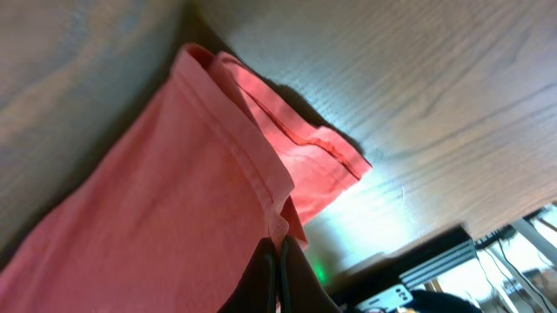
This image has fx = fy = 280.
> Of the point at 490,189 and the point at 535,279, is the latter farther from the camera? Return a boolean.
true
> How far does the camera sit from the point at 495,167? A rough figure will do. Use a full sentence.
In this image, the depth of the point at 495,167 is roughly 302 mm.
> Taking depth into account, what's the distance between the point at 428,141 and the point at 27,194? A rough figure will do. Use a full sentence.
distance from the point at 428,141 to the point at 27,194 is roughly 329 mm
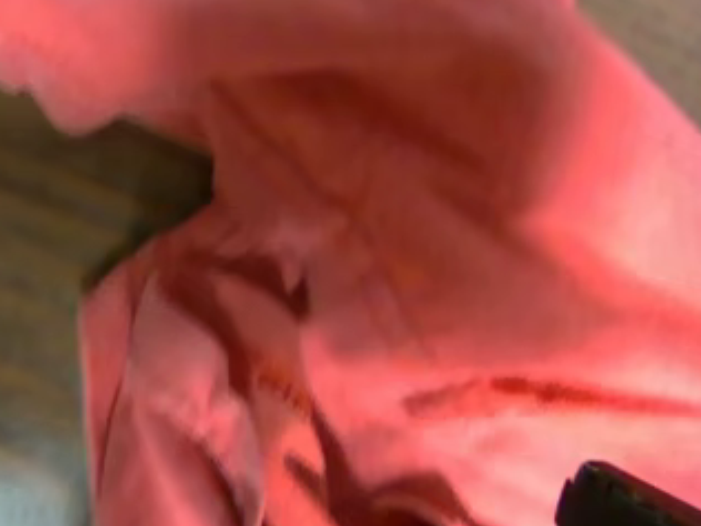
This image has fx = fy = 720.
> Of the point at 695,460 and the point at 3,123, is the latter farther from the camera? Return a boolean.
false
> How far does the camera sit from the point at 87,371? A rough figure will do. Use a full sentence.
In this image, the depth of the point at 87,371 is roughly 147 mm.
> Taking depth into account, what's the distance between the point at 493,327 and the point at 611,387? A rough figure will do. Use a full sentence.
distance from the point at 493,327 to the point at 611,387 is roughly 35 mm
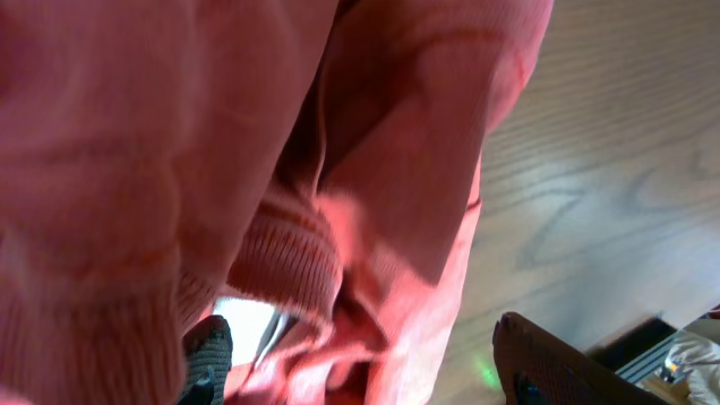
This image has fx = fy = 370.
> Of the point at 574,215 and the point at 633,352, is the latter farther from the camera? Return a boolean.
true
> How far does the camera sit from the point at 676,251? A rough figure will do. Use a full sentence.
In this image, the depth of the point at 676,251 is roughly 340 mm.
> Taking depth into account, what's the distance between the point at 574,215 and the point at 676,251? A rough figure will do. Use a full sentence.
distance from the point at 574,215 to the point at 676,251 is roughly 191 mm
